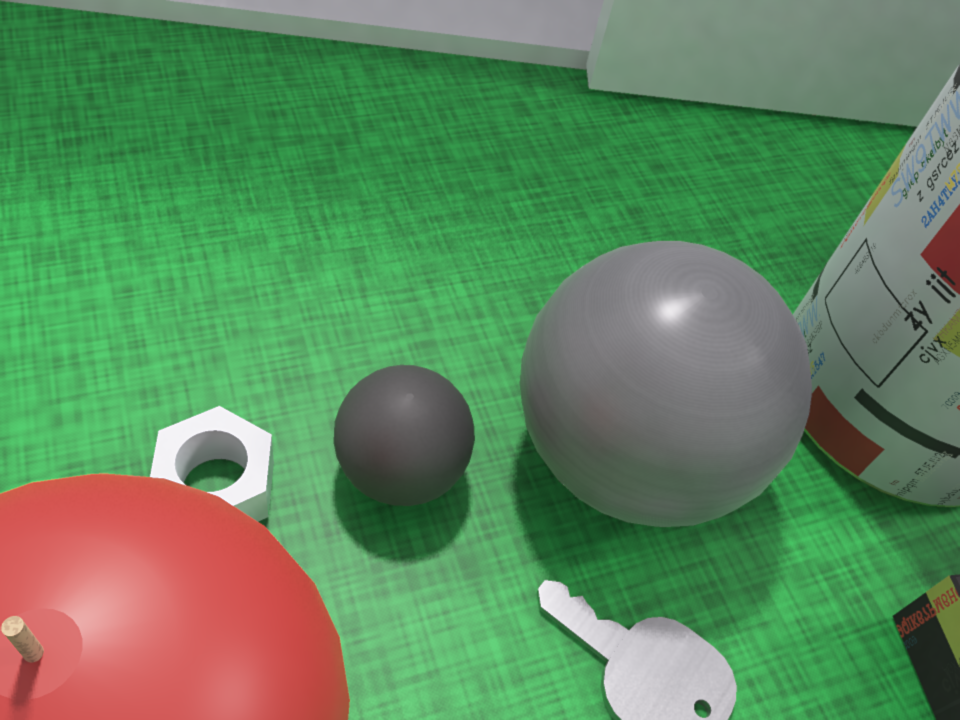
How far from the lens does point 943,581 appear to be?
0.677 ft

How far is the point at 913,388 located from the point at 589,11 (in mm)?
201

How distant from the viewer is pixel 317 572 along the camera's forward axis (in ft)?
0.70

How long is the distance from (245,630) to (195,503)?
26 millimetres

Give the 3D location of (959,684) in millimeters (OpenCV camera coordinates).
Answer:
(106, 72, 203)

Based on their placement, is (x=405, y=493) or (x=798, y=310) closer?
(x=405, y=493)

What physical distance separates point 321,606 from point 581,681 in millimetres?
76

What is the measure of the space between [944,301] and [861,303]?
0.95 inches

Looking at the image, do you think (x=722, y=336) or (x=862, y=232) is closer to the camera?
(x=722, y=336)

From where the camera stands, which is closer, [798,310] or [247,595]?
[247,595]

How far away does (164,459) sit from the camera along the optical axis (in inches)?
8.21

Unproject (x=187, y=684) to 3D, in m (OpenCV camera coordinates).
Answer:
(-0.040, 0.044, 0.124)

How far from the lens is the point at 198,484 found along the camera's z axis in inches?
8.70

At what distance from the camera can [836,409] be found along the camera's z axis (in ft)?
0.78

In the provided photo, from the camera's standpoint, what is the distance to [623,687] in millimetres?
203

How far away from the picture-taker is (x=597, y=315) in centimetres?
19.2

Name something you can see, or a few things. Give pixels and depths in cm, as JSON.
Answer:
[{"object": "nut", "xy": [220, 443], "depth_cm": 22.0}]

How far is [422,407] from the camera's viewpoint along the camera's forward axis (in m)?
0.20
